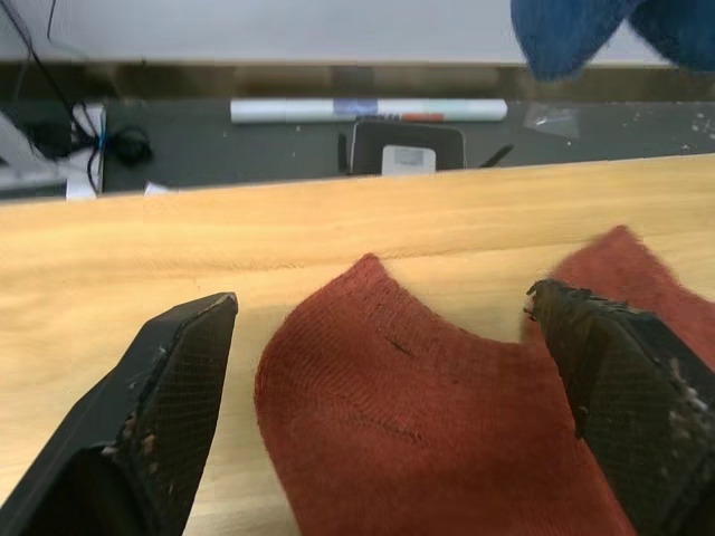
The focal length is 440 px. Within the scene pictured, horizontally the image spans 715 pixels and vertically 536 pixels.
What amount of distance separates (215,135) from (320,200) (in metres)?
0.83

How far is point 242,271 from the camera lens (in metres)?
0.13

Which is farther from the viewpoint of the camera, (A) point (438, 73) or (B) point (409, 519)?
(A) point (438, 73)

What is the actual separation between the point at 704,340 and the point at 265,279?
5.04 inches

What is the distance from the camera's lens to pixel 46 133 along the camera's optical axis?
0.83 m

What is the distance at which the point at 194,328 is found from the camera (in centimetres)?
7.6

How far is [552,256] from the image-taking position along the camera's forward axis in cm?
13.9

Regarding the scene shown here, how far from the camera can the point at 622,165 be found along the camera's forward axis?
0.16m

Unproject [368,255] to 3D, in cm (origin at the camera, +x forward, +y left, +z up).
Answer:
(12.9, -0.4, 0.3)

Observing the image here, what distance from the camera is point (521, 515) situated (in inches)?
3.75

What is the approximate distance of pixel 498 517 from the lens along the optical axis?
0.10m

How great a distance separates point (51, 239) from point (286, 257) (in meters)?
0.07

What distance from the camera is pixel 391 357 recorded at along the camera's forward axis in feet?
0.38

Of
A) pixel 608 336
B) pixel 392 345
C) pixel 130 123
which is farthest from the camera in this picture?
pixel 130 123

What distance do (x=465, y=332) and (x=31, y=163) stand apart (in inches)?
36.55

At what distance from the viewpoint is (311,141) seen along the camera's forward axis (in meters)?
0.90

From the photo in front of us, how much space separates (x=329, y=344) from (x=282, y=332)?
13 millimetres

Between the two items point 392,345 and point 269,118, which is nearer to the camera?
point 392,345

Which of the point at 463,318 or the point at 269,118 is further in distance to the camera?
the point at 269,118

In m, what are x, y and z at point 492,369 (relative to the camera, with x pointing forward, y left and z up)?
(0.115, -0.036, -0.027)

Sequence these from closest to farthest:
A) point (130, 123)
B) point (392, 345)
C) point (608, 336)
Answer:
point (608, 336), point (392, 345), point (130, 123)

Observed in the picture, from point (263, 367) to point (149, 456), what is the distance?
51 millimetres

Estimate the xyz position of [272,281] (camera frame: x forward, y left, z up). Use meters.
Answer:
(0.129, 0.024, -0.005)
